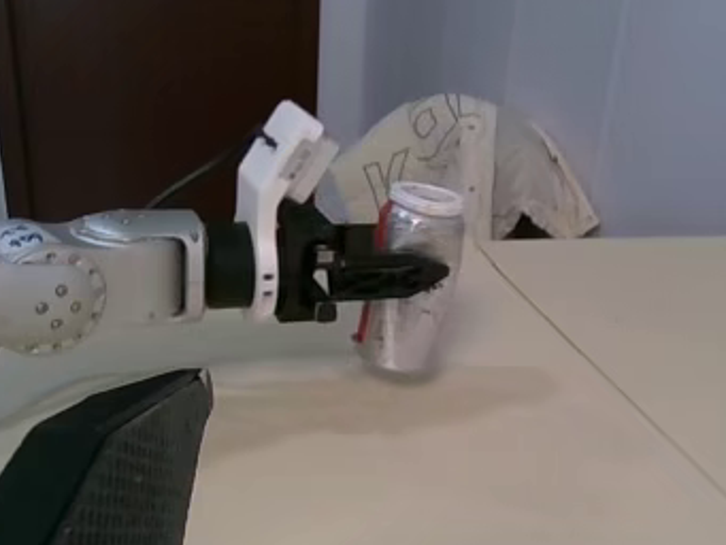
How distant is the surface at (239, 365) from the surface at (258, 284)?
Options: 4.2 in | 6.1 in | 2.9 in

4.2 in

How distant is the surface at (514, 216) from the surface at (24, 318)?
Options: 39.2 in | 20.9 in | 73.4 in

39.2 in

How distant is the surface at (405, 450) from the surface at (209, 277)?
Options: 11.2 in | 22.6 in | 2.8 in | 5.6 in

5.6 in

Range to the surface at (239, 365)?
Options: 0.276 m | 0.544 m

0.544 m

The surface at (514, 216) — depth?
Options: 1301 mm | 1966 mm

1301 mm

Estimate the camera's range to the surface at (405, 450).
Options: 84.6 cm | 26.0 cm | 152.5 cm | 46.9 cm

46.9 cm

